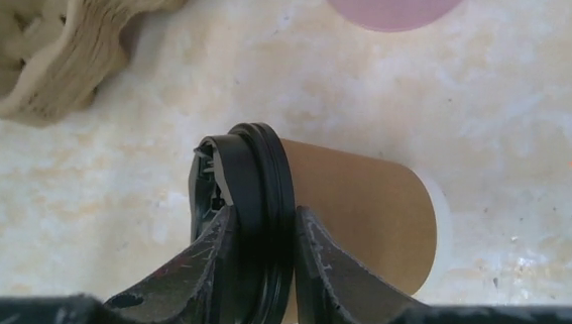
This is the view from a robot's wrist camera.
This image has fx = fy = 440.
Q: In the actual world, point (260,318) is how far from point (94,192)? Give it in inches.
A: 9.0 in
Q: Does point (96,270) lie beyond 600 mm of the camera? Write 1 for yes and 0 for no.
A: 0
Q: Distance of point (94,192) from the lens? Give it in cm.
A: 33.0 cm
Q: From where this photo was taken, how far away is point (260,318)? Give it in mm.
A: 148 mm
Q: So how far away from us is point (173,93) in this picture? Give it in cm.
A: 32.3 cm
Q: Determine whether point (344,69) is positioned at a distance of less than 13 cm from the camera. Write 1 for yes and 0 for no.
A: 0
